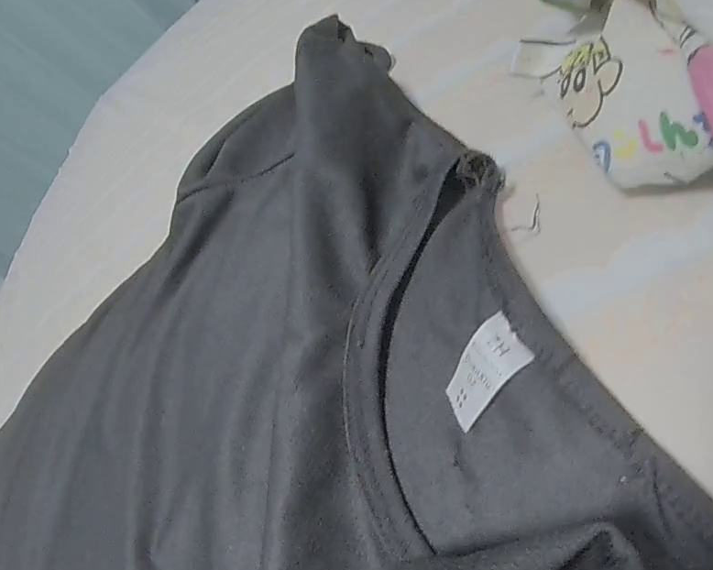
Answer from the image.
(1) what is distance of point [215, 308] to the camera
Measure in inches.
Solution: 9.7 in.
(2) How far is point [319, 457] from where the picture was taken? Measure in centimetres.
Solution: 14.6 cm.
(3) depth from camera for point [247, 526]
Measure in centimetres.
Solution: 16.1 cm.
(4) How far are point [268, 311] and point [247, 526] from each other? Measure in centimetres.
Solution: 9.4 cm.
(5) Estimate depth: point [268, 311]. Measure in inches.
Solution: 8.5 in.
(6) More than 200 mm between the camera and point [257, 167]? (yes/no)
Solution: Yes.
